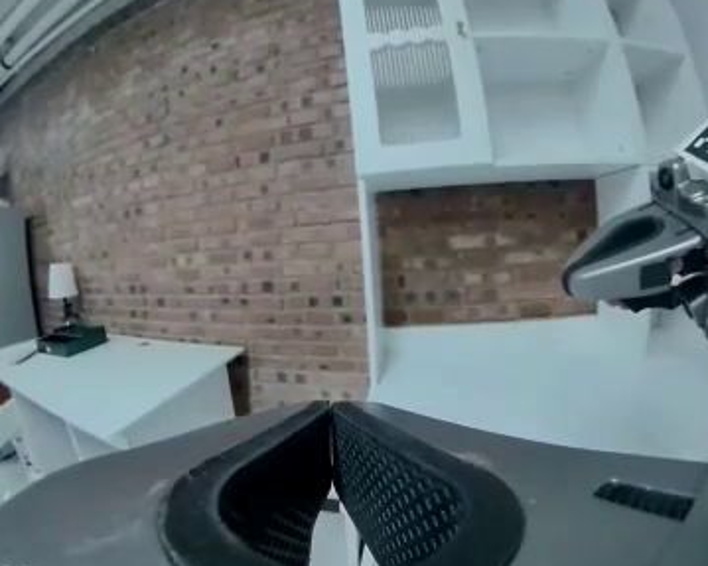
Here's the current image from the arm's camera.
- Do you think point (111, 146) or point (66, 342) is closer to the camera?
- Point (66, 342).
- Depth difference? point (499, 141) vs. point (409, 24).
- 0.202 metres.
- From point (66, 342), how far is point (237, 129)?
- 1.058 metres.
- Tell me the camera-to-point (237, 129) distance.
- 0.928 metres.
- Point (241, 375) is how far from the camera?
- 1.084 metres.
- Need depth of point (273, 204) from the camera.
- 0.960 metres.
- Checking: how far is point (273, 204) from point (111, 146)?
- 0.880 metres.
